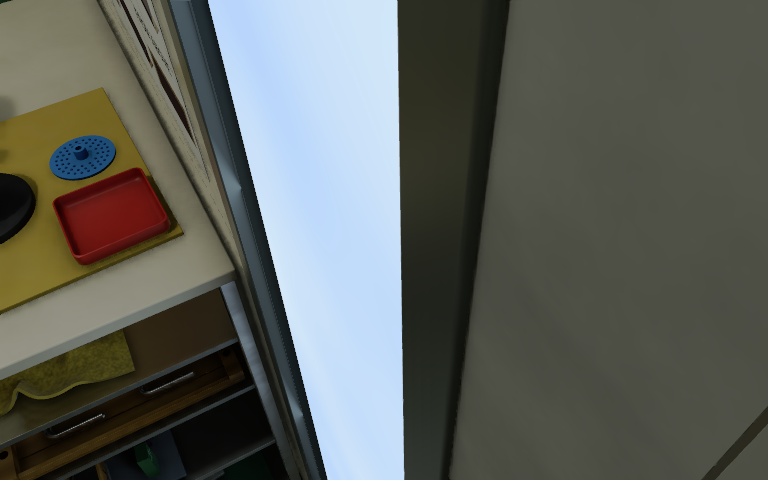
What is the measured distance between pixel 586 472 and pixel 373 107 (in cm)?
16.1

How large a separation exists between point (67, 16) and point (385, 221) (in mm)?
1192

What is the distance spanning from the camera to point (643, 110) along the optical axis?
10.0 centimetres

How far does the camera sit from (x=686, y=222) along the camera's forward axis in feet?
0.333

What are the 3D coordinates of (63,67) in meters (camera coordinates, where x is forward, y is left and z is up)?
(1.145, 0.556, 0.299)

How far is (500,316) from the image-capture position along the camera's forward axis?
0.581ft

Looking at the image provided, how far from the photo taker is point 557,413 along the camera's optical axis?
0.555ft

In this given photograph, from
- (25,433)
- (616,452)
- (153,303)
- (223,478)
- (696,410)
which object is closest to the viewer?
(696,410)

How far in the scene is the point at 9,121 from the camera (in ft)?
3.412

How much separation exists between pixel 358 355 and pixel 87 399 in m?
0.600

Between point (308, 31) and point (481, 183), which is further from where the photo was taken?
point (308, 31)

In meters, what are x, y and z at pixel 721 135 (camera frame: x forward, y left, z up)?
(0.089, -0.046, 0.014)

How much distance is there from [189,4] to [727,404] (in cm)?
45.8

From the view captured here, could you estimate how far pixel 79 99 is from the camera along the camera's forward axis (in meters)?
1.072

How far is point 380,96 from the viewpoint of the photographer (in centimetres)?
25.6

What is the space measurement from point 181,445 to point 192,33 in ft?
3.196

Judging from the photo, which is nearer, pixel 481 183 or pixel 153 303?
pixel 481 183

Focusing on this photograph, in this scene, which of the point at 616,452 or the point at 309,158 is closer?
the point at 616,452

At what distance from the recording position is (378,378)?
1.519 feet

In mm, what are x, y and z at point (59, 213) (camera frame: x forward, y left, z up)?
(893, 439, 36)

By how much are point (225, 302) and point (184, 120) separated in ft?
0.891

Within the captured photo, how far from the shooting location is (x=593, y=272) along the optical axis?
12.9 cm

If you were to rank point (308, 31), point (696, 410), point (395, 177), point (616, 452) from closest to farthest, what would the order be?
point (696, 410)
point (616, 452)
point (395, 177)
point (308, 31)
